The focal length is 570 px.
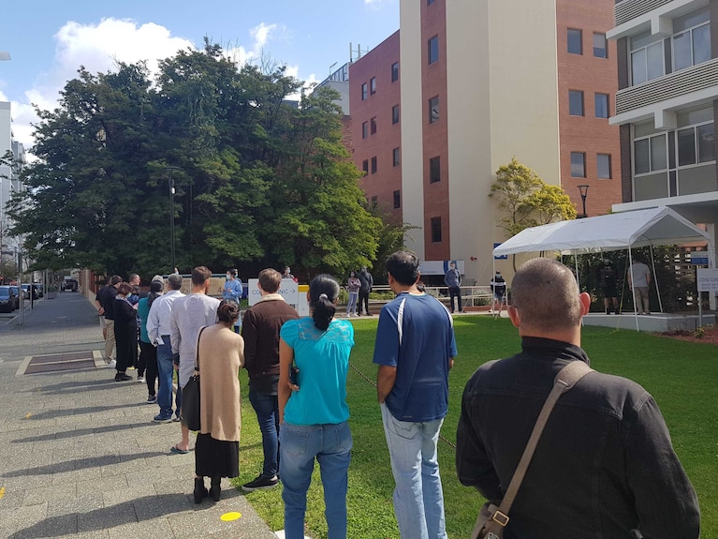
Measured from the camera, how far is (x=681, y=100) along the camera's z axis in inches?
754

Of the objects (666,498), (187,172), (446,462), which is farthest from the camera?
(187,172)

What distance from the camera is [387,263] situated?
3852 mm

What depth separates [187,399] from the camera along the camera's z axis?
5.12m

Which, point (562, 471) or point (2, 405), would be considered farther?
point (2, 405)

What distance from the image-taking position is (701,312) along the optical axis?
1611cm

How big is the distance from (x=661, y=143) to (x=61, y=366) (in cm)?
2045

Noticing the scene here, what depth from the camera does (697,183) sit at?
19.3 m

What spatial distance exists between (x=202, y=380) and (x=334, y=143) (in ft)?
86.9

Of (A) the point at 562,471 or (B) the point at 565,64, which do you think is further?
(B) the point at 565,64

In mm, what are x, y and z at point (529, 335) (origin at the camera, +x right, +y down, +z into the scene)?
(553, 213, 1864)

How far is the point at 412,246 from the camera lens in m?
39.3

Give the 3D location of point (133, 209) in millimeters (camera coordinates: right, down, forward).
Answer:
(-10116, -2686, 25232)

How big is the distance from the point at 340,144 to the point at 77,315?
1653 centimetres

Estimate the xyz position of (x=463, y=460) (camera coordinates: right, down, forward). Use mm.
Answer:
(368, 671, 2009)

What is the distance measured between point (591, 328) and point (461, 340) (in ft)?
16.8

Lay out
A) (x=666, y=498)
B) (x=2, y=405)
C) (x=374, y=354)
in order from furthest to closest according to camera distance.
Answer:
(x=2, y=405), (x=374, y=354), (x=666, y=498)

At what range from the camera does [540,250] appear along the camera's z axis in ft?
60.7

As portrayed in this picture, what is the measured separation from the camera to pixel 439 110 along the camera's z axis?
118ft

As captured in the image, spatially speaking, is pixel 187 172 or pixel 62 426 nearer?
pixel 62 426

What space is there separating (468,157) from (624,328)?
1913cm

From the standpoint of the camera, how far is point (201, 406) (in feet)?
15.8

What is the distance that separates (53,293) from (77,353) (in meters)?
62.5
